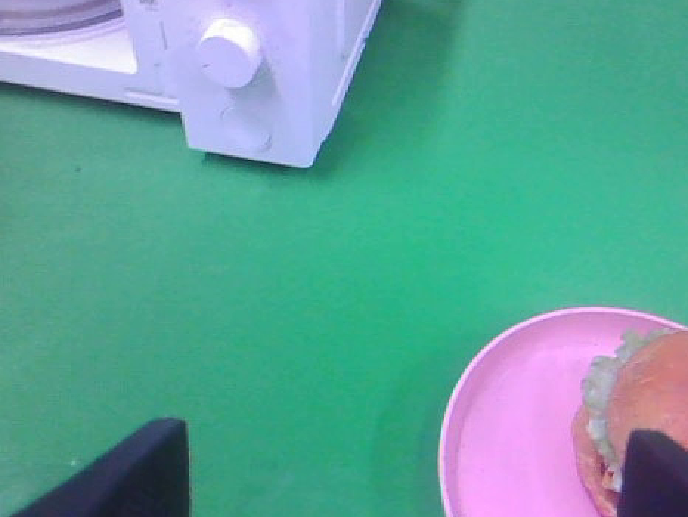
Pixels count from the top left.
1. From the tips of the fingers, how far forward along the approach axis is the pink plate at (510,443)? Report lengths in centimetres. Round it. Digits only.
25
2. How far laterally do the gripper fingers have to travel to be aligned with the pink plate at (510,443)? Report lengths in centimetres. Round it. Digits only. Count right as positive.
+6
